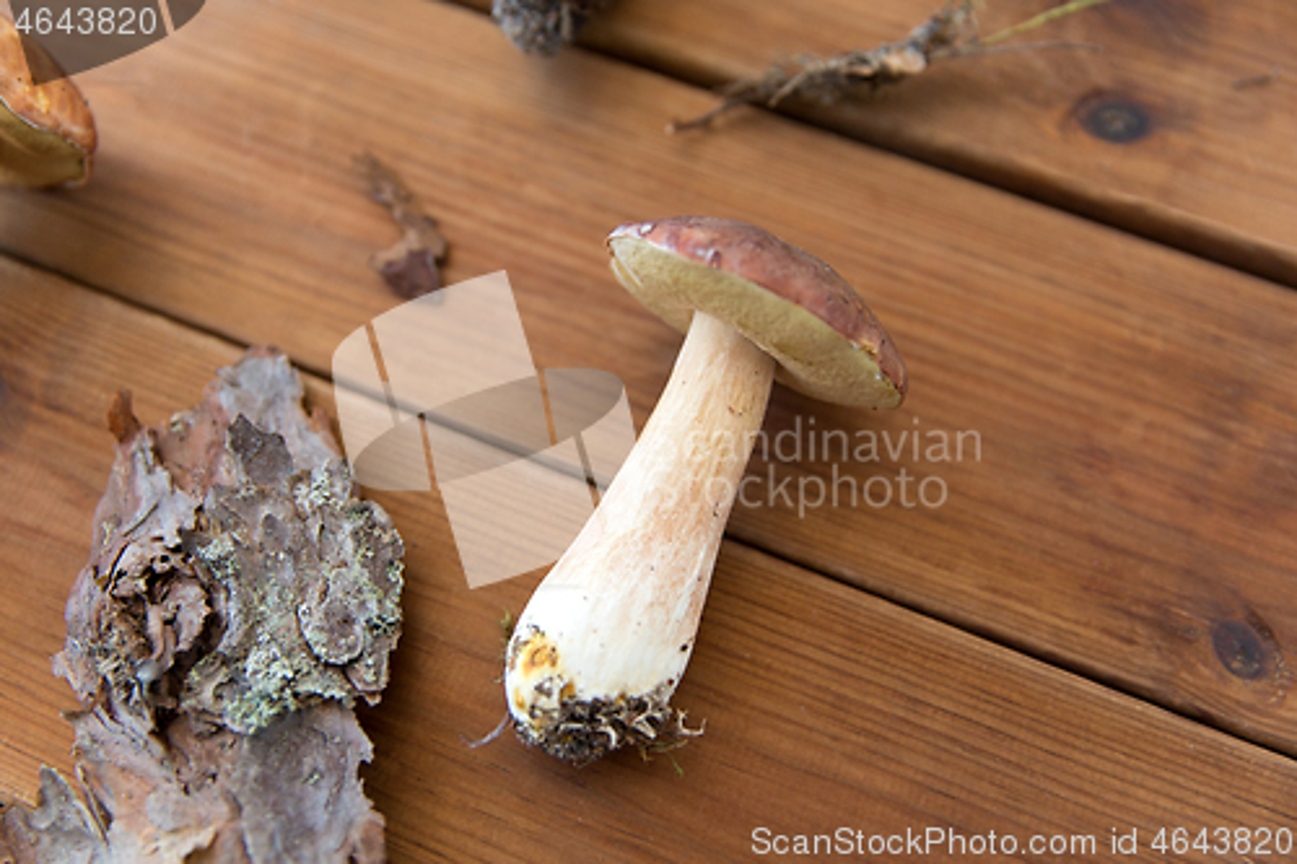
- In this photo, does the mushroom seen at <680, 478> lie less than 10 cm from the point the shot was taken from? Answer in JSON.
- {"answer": false}
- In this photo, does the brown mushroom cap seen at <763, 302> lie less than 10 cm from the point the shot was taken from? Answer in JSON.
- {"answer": false}
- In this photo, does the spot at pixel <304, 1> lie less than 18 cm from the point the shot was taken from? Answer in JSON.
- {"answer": false}
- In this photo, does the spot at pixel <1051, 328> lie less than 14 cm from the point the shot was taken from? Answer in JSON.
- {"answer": false}
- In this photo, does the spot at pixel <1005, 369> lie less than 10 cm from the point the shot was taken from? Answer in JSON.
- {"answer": false}
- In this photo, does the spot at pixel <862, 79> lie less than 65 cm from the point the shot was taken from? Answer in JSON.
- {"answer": true}
